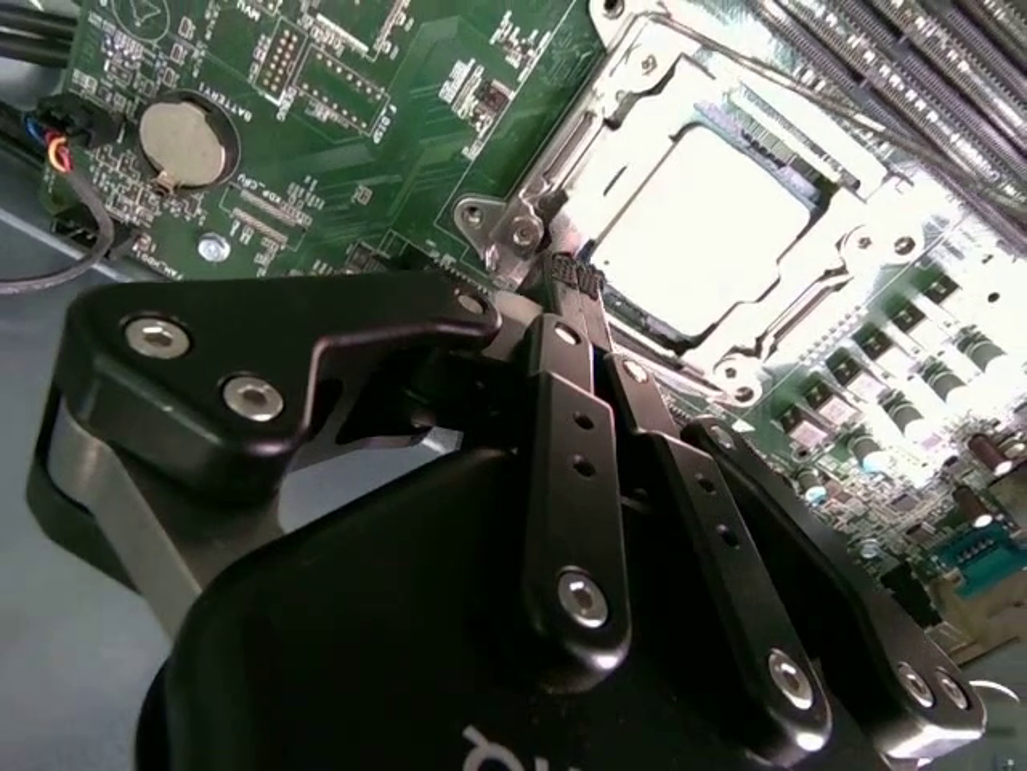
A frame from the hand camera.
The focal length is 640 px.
**What's the distance between the coin battery at pixel [186, 143] and the cpu cover at pixel [843, 264], in inches?**
6.4 inches

